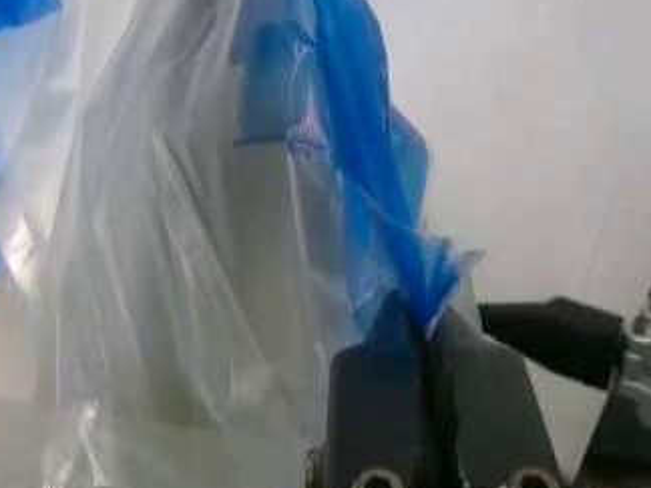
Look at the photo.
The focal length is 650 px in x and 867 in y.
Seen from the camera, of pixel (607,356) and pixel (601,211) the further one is pixel (601,211).
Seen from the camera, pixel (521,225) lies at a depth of 20 inches.
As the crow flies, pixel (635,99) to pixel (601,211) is 3 inches.
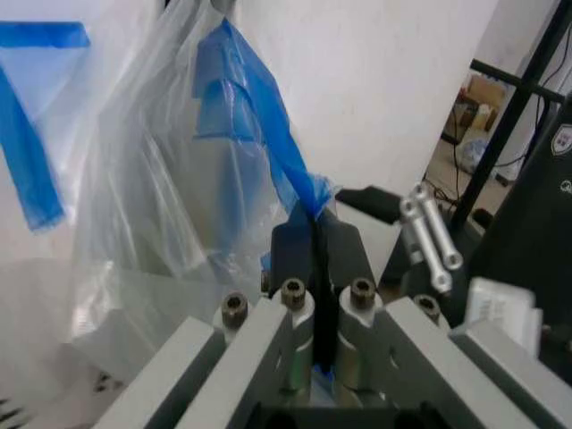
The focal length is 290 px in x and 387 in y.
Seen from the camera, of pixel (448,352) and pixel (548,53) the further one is pixel (548,53).
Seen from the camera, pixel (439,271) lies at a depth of 8 inches.
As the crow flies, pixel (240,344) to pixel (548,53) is 56 inches.
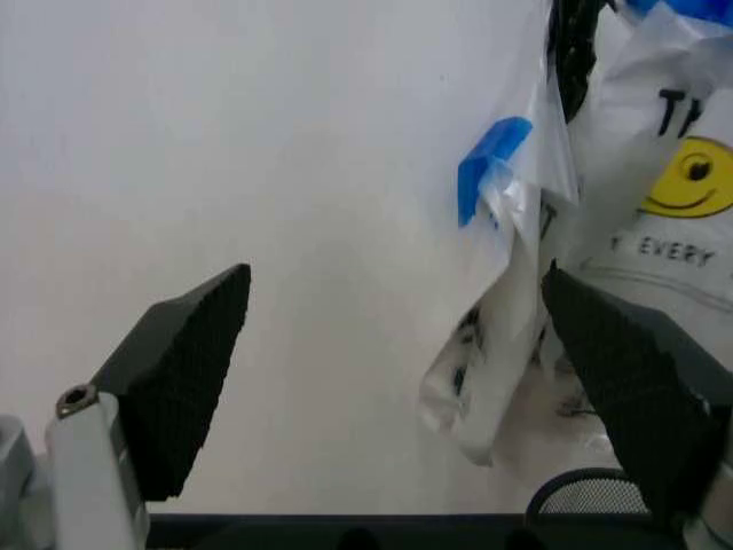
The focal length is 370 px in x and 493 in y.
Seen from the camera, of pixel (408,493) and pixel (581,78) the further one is pixel (408,493).
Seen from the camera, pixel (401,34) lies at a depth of 17 inches.
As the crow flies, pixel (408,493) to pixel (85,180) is 22 inches.
